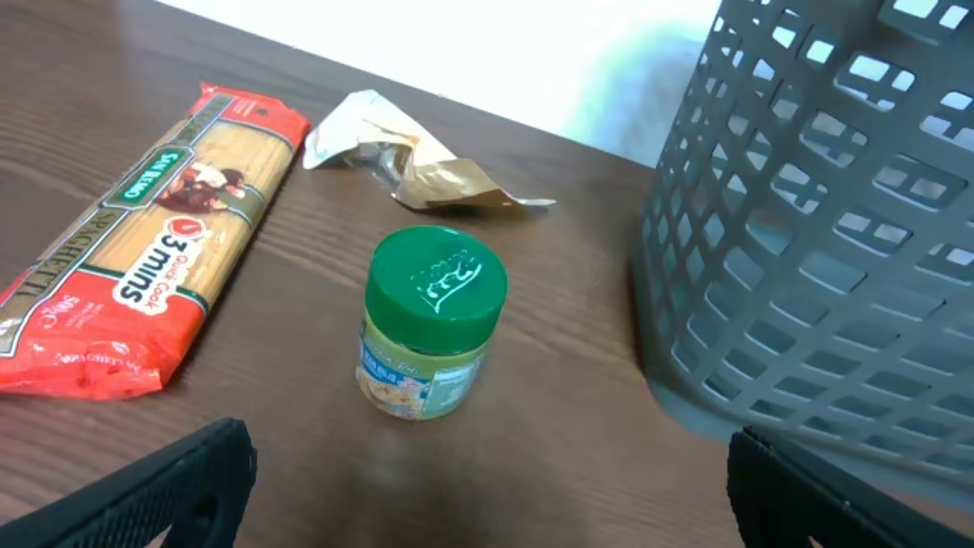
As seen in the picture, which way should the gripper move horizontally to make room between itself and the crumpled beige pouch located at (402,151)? Right
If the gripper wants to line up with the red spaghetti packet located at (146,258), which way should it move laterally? Left
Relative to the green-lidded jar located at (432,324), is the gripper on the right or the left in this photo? Right
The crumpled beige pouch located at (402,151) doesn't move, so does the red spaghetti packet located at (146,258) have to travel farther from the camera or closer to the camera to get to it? Farther
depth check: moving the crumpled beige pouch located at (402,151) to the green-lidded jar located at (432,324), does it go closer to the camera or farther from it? Closer
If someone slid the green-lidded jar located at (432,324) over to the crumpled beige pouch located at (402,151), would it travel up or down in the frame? Up
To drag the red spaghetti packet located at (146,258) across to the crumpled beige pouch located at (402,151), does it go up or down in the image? Up
